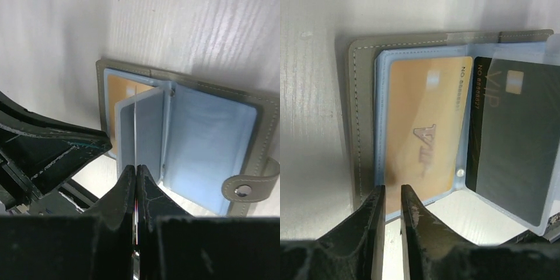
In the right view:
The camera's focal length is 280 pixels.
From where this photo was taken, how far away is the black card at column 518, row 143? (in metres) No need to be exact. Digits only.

0.15

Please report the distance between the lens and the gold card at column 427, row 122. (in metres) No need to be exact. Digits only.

0.15

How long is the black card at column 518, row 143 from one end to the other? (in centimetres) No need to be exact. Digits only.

8

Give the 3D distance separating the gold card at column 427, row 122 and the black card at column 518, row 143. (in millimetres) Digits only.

49

